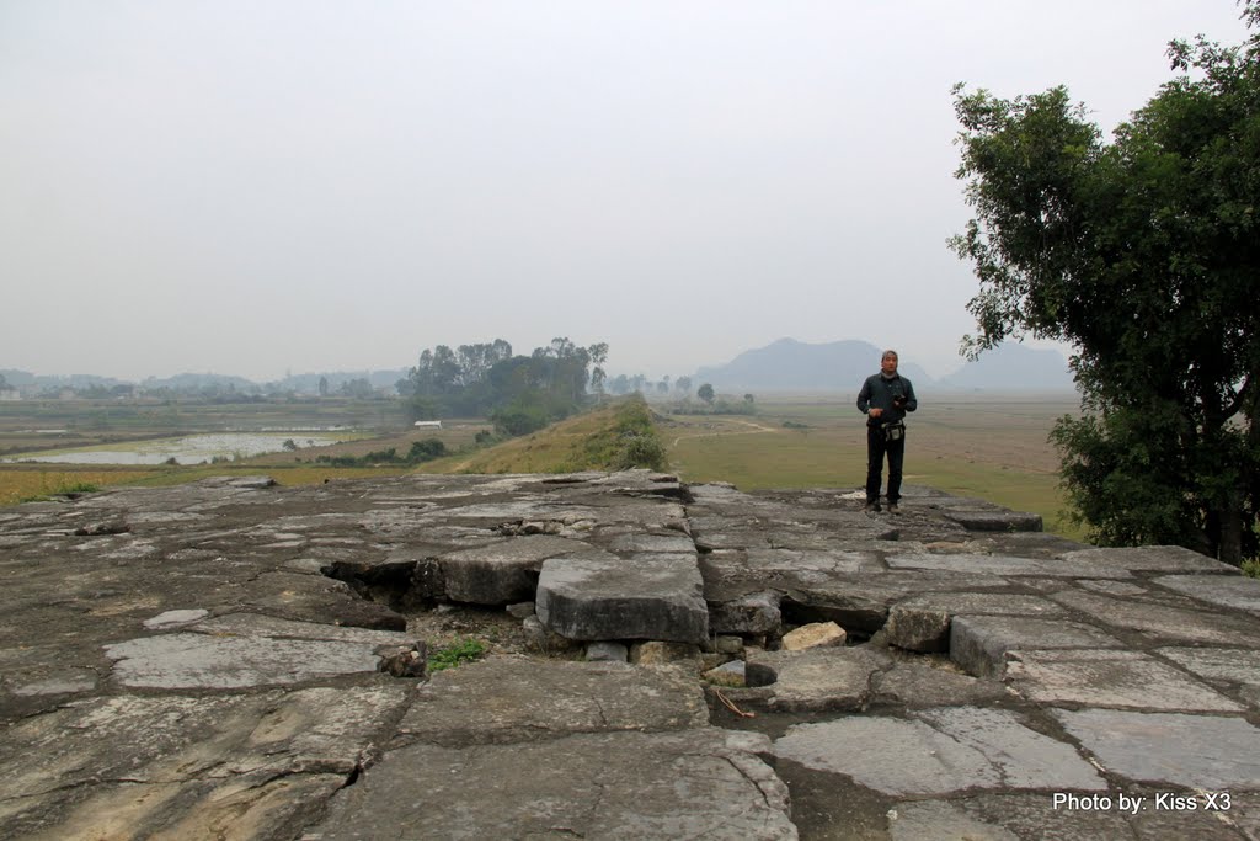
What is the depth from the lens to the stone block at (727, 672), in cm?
283.0
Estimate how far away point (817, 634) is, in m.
3.457
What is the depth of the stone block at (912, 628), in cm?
333.6
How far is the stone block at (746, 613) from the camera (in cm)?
364.6
